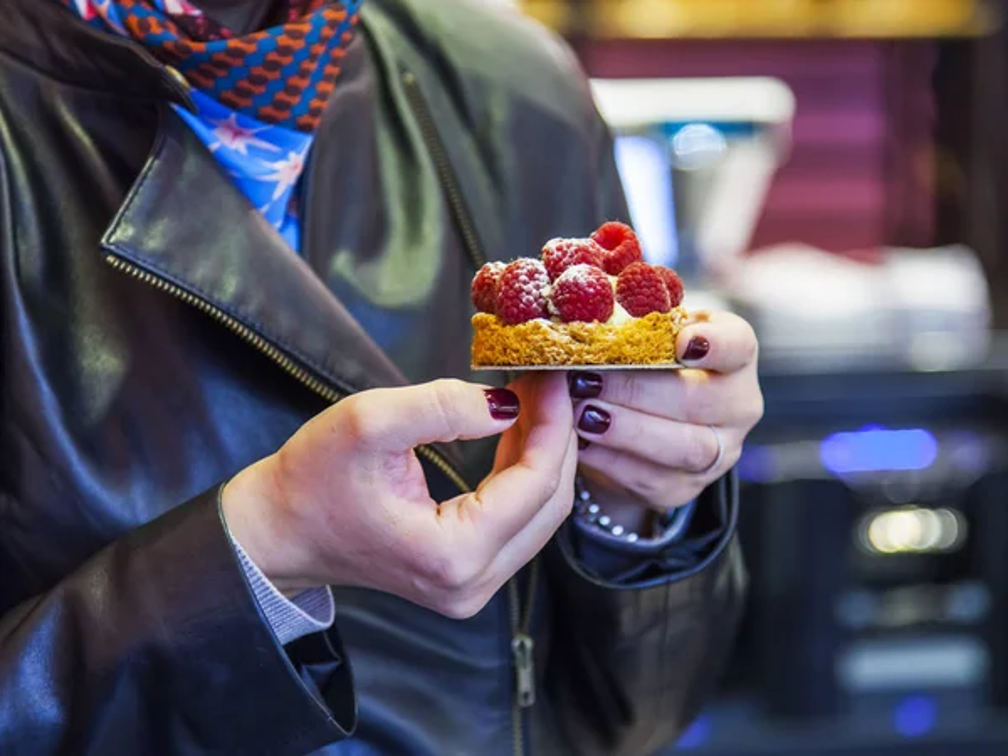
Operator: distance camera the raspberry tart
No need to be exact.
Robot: 807 millimeters
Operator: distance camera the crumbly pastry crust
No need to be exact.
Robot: 802 millimeters
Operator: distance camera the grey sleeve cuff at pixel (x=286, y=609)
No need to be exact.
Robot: 784 millimeters
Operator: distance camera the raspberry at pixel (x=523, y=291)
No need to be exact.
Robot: 812 millimeters
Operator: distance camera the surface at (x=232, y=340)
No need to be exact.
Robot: 856 millimeters
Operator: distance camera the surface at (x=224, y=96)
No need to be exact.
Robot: 851 millimeters
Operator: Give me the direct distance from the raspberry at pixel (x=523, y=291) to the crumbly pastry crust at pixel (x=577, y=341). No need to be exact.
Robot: 29 millimeters
